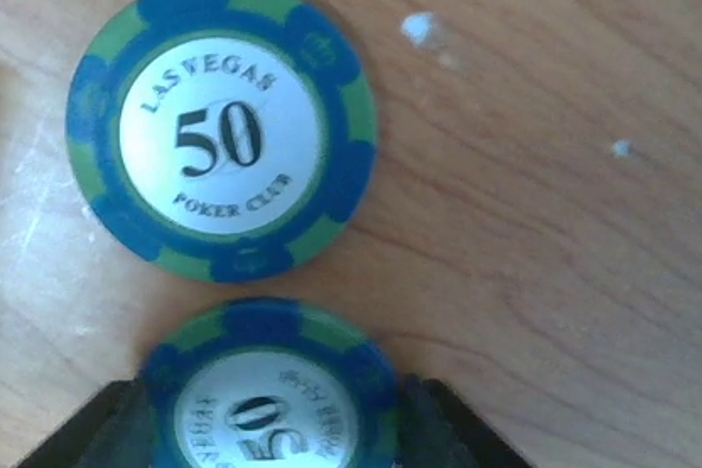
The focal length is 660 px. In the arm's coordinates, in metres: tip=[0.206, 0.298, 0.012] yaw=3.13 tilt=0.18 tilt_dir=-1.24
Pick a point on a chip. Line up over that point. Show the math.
Chip: at (270, 416)
Going straight down, the gripper lands at: (274, 414)
Error right in the image ≈ 0.000 m
Error up in the image ≈ 0.000 m
Image right, in the arm's axes = (cos(yaw), sin(yaw)) = (cos(3.13), sin(3.13)) = (-1.000, 0.012)
Image up, in the arm's axes = (-sin(yaw), cos(yaw)) = (-0.012, -1.000)
Move = error right × image right + error up × image up = 0.000 × (-1.000, 0.012) + 0.000 × (-0.012, -1.000) = (0.000, 0.000) m
New position = tip + move = (0.206, 0.298) + (0.000, 0.000) = (0.206, 0.298) m
Length of the move = √(0.000² + 0.000²) = 0.000 m
Lined up before the move (within 0.02 m)? 0.000 < 0.02, so yes
